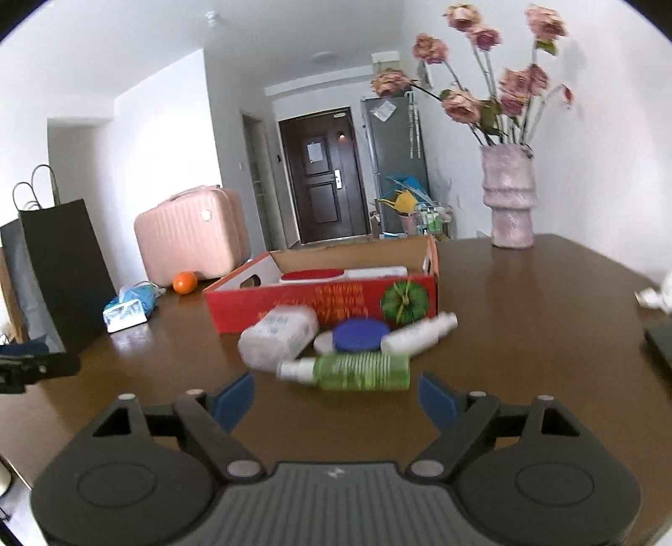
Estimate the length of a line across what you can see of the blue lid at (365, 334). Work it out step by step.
Actual size ≈ 6.3 cm
Endpoints: (332, 337), (388, 333)
Apparent size = √((388 − 332)² + (337 − 333)²) = 56 px
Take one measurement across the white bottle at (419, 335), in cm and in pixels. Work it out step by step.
Actual size ≈ 3.0 cm
Endpoints: (414, 323), (425, 350)
Apparent size = √((425 − 414)² + (350 − 323)²) = 29 px
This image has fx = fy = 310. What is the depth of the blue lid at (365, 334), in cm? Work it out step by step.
Distance from the camera = focal length × actual size ÷ apparent size = 310 × 6.3 ÷ 56 = 34.9 cm
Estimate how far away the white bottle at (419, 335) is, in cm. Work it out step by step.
Distance from the camera = focal length × actual size ÷ apparent size = 310 × 3.0 ÷ 29 = 32.1 cm
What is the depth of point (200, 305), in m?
0.608
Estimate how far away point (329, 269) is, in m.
0.600
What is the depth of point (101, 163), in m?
2.655
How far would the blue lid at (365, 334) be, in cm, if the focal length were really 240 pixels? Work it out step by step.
Distance from the camera = focal length × actual size ÷ apparent size = 240 × 6.3 ÷ 56 = 27.0 cm
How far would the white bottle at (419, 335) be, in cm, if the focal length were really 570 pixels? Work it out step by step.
Distance from the camera = focal length × actual size ÷ apparent size = 570 × 3.0 ÷ 29 = 59.0 cm
